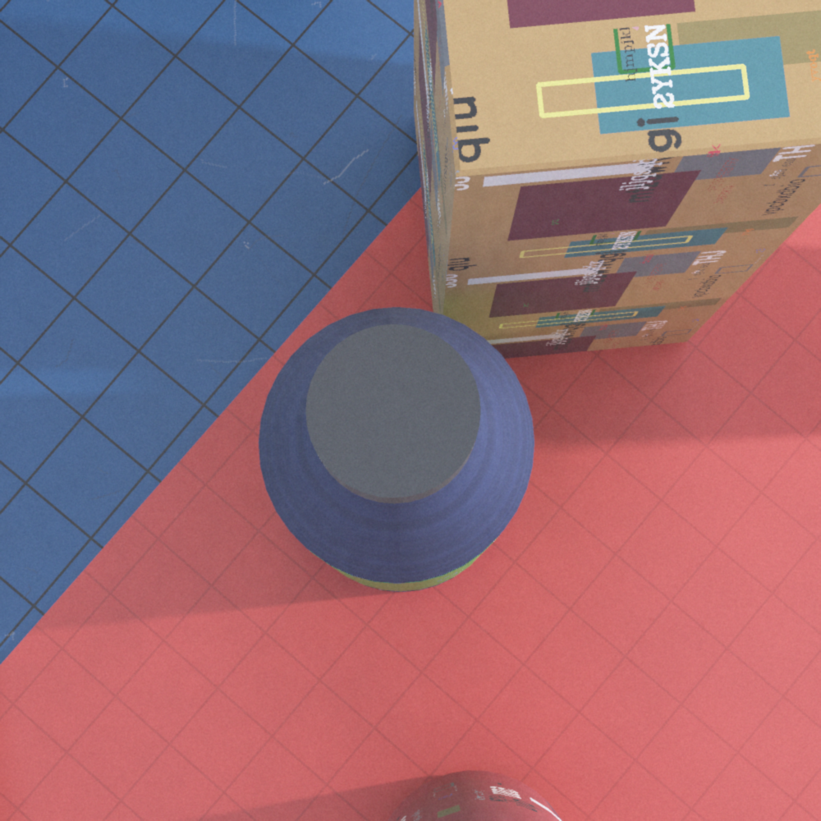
Please report the distance between the lens and the bottle @ 396,447. Approximately 26.8 cm.
From the camera, how far is point 460,529? About 30.2 cm from the camera.
What depth would a depth sensor at the camera report for point 286,302? That's 43.5 cm.
what is distance of point 88,668 to the camera It's roughly 42.0 cm from the lens.
Estimate depth: point 525,323. The depth is 38.1 cm.
Find the distance between point 619,740 and the camera. That's 41.7 cm.
In terms of distance to the camera, which is greater: point 747,71 or point 508,502? It's point 508,502.
How far is point 508,502 from point 88,668? About 16.1 cm, straight-line.
